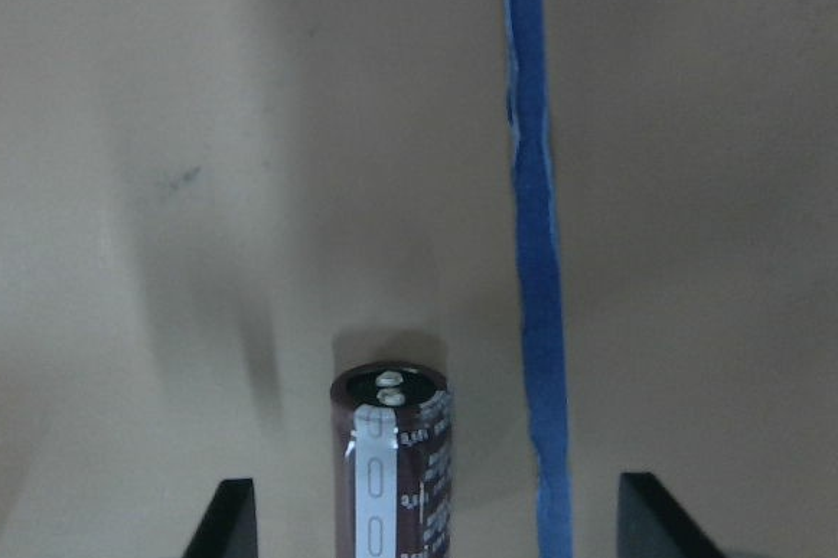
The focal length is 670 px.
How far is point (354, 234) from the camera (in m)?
0.169
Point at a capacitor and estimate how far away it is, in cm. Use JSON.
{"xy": [391, 407], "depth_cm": 15.5}
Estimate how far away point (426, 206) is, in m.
0.167
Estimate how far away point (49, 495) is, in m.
0.191
